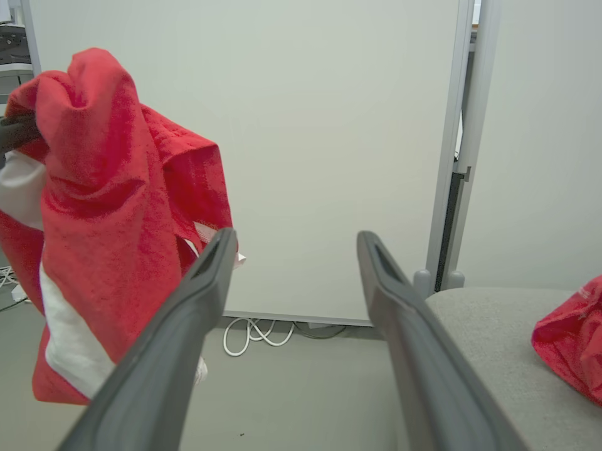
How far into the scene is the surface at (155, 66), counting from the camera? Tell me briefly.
Roughly 26.9 inches from the viewpoint.

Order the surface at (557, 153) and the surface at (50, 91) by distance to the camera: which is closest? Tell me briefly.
Should be the surface at (50, 91).

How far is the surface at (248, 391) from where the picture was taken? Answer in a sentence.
It's roughly 28.2 inches from the lens.

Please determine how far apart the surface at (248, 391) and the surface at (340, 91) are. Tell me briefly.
approx 28.1 inches

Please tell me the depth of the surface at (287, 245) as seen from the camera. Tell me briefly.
Close to 31.1 inches.

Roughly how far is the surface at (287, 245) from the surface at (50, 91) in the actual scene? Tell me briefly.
Close to 26.9 inches.

